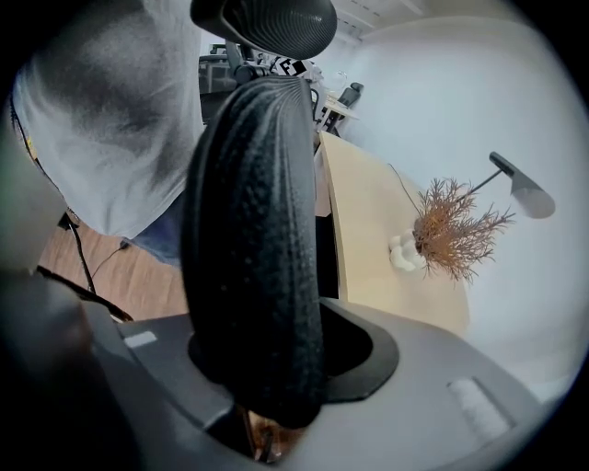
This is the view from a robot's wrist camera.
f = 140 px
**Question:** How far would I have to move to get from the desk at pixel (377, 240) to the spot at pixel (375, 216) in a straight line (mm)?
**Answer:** That's roughly 89mm.

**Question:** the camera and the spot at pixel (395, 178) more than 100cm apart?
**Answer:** No

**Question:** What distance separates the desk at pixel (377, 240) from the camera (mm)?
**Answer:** 346mm from the camera.

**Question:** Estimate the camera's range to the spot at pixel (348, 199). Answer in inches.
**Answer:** The camera is 15.1in from the spot at pixel (348, 199).

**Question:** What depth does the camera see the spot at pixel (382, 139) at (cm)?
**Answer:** Maybe 130.7cm.

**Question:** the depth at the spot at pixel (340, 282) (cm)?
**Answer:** 27.3cm or so.

